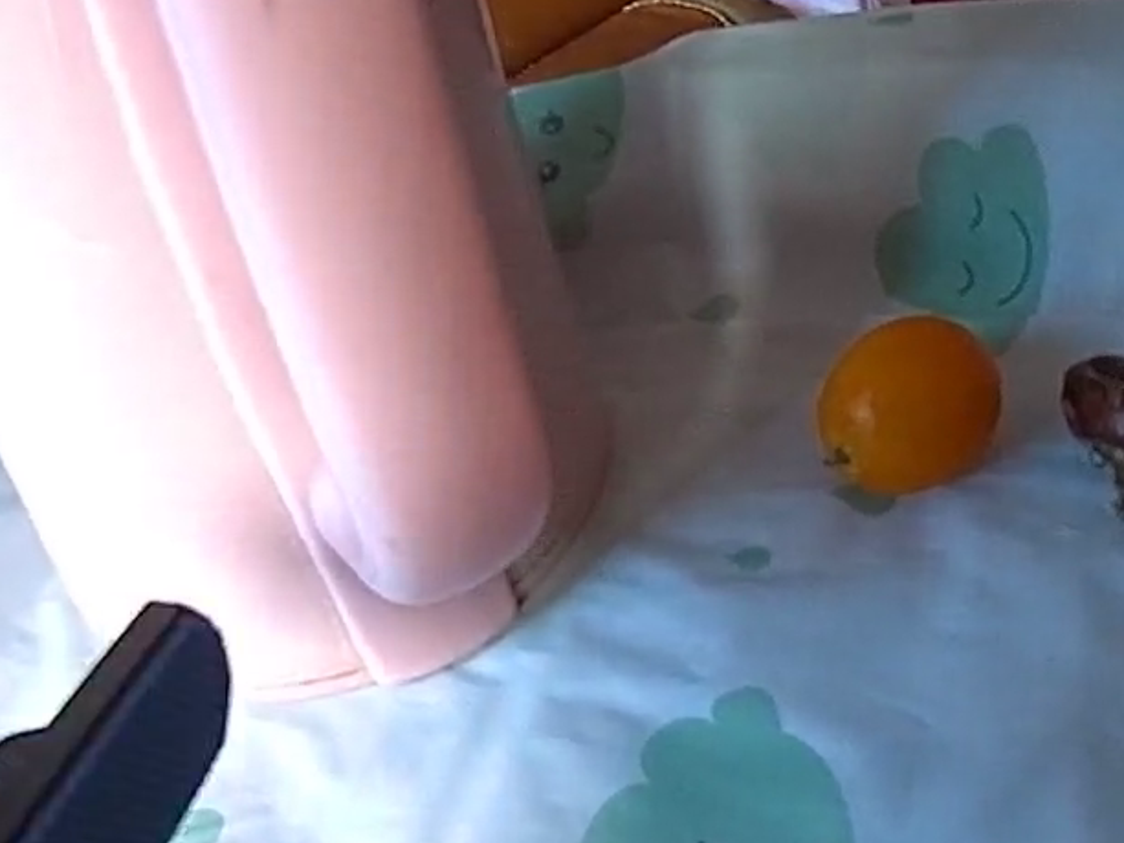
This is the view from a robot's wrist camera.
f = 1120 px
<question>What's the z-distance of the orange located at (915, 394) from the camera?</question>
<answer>23 cm.</answer>
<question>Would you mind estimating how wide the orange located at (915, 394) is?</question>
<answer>4 cm.</answer>
